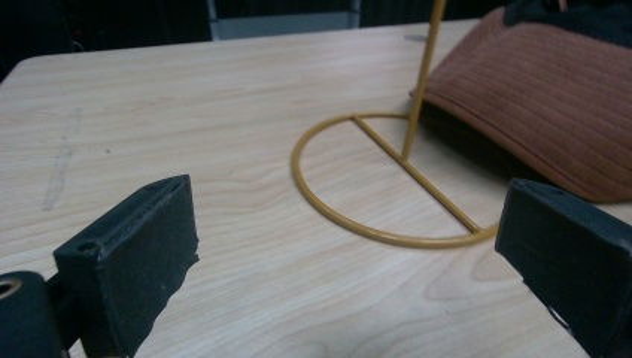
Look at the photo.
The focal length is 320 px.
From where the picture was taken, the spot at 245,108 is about 31cm away.
